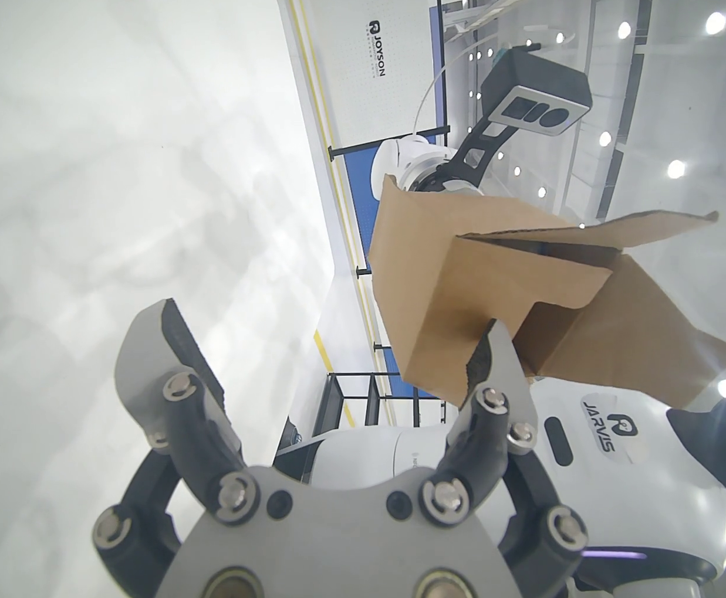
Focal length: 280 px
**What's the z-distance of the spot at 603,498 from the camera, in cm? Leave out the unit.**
32

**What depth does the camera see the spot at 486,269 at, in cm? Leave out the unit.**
11

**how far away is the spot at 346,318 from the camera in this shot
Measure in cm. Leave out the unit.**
311

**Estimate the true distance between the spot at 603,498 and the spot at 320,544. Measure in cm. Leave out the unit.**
44

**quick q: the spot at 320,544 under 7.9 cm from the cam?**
yes

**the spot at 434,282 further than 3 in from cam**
yes

